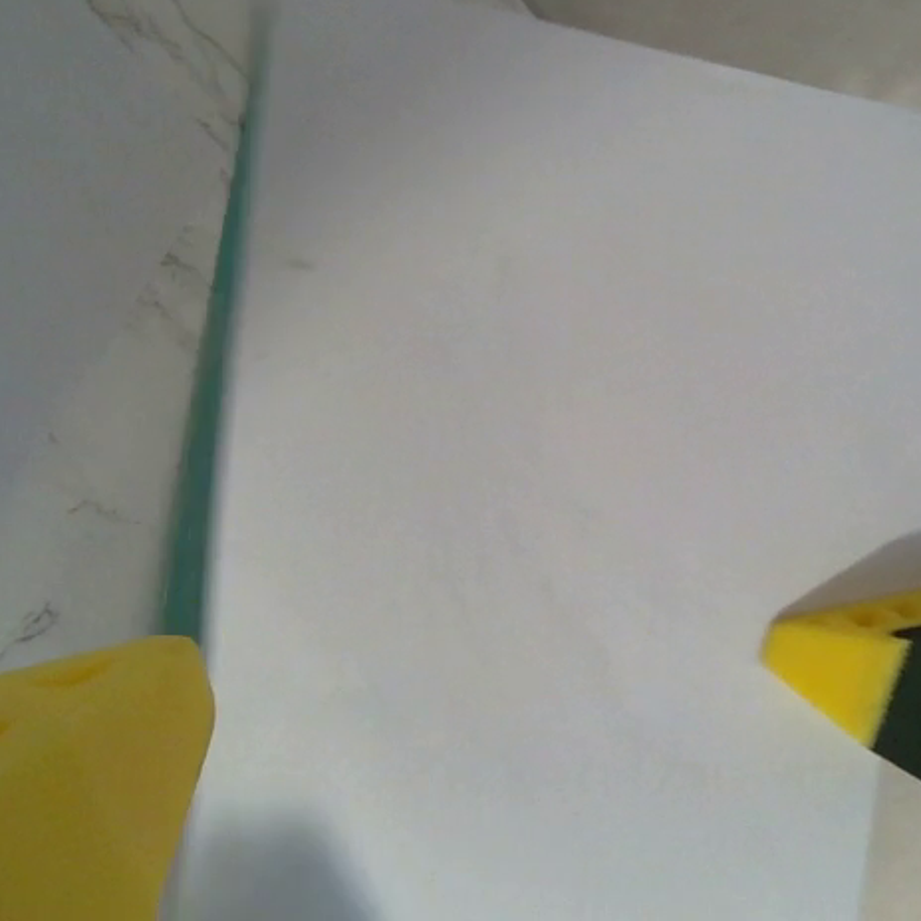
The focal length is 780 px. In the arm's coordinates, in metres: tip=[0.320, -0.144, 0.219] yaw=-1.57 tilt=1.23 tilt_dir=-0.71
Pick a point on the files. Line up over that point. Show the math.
Files: pixel (592, 427)
Spot straight below the gripper: left of the picture
Error right in the picture: about 0.100 m
Error up in the picture: about 0.068 m
Picture right, in the arm's axes = (cos(yaw), sin(yaw)) = (cos(-1.57), sin(-1.57)) = (0.001, -1.000)
Picture up, in the arm's axes = (-sin(yaw), cos(yaw)) = (1.000, 0.001)
Move = error right * picture right + error up * picture up = 0.100 * (0.001, -1.000) + 0.068 * (1.000, 0.001) = (0.068, -0.100) m
Goal = tip + move = (0.320, -0.144) + (0.068, -0.100) = (0.388, -0.244) m
Length of the move = sqrt(0.068^2 + (-0.100)^2) = 0.121 m
Lined up before moving (within 0.02 m)? 0.121 >= 0.02, so no
